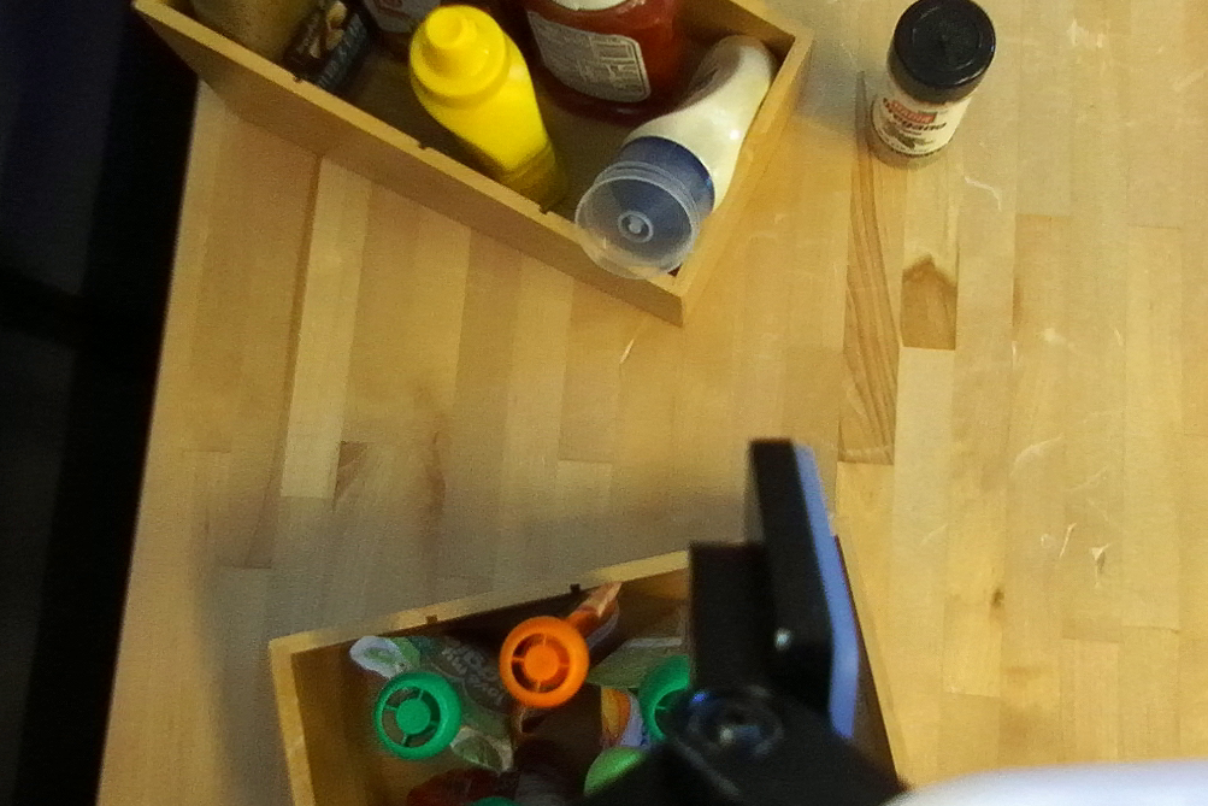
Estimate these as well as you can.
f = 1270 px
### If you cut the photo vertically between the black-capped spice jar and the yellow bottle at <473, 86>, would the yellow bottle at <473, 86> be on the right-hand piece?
no

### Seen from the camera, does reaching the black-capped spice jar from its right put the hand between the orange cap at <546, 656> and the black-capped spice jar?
no

